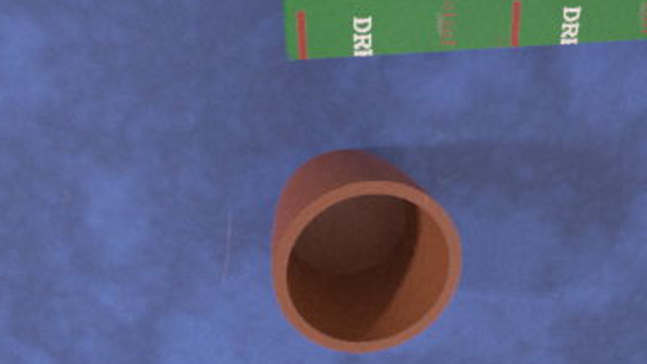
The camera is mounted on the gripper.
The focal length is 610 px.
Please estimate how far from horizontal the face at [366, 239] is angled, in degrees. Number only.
0
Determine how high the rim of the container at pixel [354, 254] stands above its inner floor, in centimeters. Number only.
3
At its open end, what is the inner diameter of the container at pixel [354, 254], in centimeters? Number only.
4
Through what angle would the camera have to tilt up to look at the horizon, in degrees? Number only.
69
